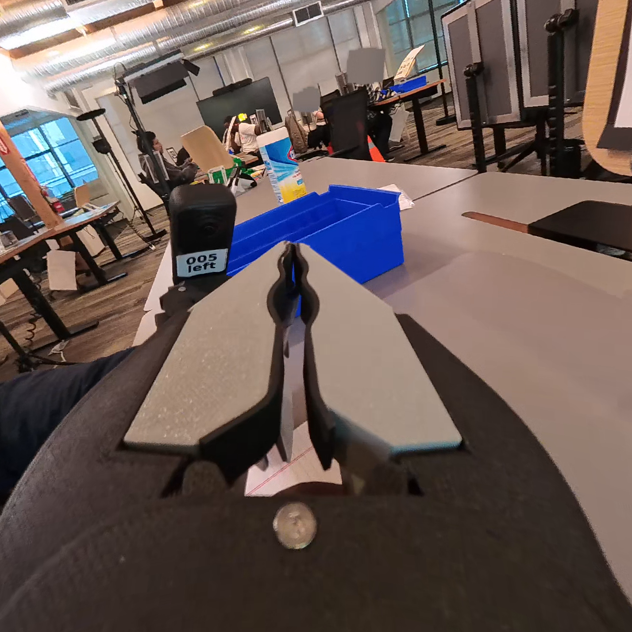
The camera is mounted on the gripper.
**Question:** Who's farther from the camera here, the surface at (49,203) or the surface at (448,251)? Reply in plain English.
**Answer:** I'd go with the surface at (49,203).

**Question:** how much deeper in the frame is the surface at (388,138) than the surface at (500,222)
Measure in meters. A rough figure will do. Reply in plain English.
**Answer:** 3.96 metres behind.

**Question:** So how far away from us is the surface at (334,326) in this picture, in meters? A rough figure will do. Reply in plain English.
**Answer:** It's about 0.09 metres away.

